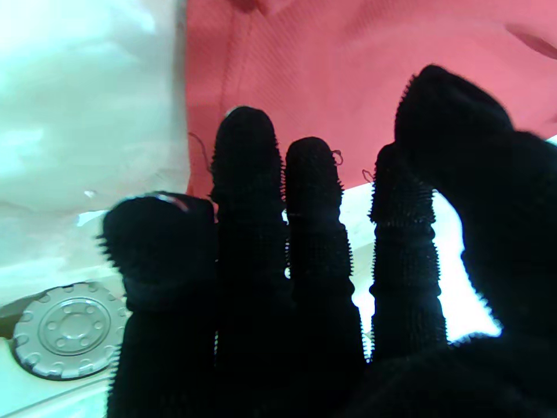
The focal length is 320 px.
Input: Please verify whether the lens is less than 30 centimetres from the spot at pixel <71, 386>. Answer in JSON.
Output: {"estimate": true}
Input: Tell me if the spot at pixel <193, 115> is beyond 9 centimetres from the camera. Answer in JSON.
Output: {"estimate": true}
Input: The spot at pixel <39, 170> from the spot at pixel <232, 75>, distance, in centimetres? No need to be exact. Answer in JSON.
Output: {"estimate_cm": 8}
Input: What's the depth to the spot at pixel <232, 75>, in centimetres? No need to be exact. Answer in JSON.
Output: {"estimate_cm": 13}
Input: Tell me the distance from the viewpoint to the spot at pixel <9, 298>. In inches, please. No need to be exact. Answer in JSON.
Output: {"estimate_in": 8}
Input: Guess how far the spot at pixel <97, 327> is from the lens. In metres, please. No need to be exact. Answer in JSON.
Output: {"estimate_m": 0.21}
